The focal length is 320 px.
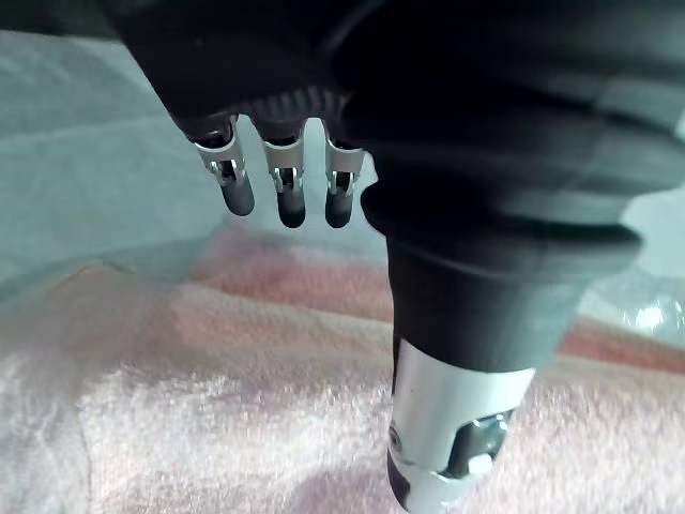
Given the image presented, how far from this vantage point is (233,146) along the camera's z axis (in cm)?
13.4

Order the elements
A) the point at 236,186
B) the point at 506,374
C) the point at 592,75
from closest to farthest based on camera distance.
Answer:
the point at 592,75 → the point at 506,374 → the point at 236,186

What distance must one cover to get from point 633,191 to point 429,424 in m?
0.063

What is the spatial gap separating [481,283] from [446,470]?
5.2 cm

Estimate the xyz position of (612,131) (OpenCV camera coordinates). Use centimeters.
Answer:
(4.0, -2.1, 5.0)

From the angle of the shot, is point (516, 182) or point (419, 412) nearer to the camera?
point (516, 182)

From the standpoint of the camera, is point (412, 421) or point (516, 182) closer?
point (516, 182)

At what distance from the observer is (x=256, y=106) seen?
0.082 metres

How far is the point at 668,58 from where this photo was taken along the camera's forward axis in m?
0.045

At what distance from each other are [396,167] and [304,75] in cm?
2.9

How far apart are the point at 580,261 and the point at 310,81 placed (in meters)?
0.063

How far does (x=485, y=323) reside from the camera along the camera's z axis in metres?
0.063

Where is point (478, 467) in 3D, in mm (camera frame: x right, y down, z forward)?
(32, 50, 81)

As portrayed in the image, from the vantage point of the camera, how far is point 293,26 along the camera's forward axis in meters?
0.060

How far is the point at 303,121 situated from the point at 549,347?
117 mm

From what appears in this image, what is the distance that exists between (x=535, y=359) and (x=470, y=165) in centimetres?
4.2

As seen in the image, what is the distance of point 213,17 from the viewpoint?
62mm

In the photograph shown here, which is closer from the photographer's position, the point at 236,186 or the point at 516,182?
the point at 516,182

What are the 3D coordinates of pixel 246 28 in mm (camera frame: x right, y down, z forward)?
(-20, -46, 63)

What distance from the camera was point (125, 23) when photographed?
0.213 feet

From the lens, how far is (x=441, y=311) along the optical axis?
66 millimetres

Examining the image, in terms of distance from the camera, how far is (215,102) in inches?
3.26

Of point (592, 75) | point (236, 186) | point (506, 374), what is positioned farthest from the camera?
point (236, 186)
